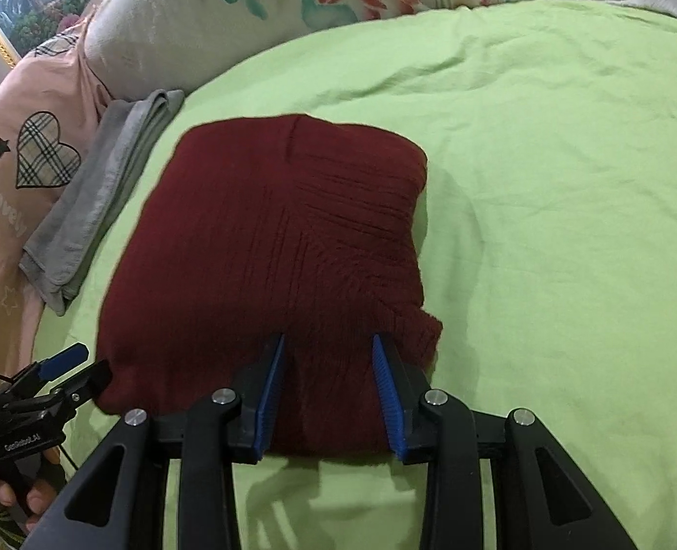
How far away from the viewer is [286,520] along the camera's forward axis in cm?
12.0

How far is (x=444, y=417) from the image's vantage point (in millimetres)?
70

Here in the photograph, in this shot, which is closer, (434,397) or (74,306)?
(434,397)

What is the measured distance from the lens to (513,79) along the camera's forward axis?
0.670 feet

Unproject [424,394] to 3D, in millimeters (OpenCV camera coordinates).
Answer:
(25, 34, 79)

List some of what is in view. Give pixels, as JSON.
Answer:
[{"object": "plaid heart", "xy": [40, 152]}]

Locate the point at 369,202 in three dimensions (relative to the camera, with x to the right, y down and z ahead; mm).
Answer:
(16, -37, 150)

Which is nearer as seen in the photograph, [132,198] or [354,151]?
[354,151]

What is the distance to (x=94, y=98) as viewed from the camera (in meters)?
0.460

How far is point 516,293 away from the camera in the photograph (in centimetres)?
13.4

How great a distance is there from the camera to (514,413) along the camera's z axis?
7.0 cm

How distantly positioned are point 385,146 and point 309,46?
318 mm

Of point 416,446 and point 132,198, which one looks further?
point 132,198

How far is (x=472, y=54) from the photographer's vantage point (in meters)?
0.229

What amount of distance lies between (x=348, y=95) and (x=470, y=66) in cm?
13.5

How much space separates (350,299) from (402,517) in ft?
0.352

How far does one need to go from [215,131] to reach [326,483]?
0.274 metres

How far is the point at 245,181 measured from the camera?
0.180 metres
